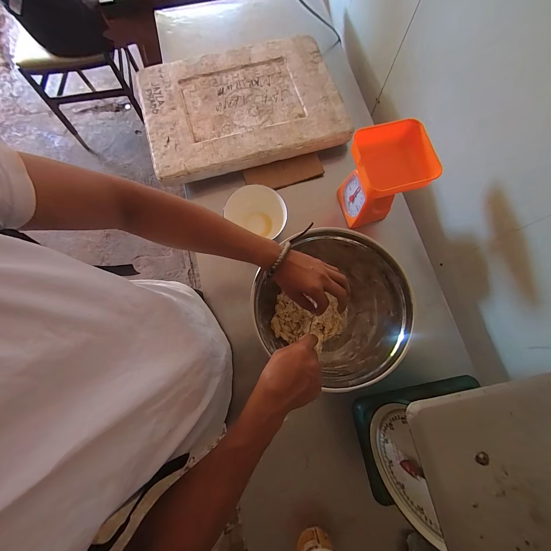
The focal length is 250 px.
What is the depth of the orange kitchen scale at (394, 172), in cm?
60.6
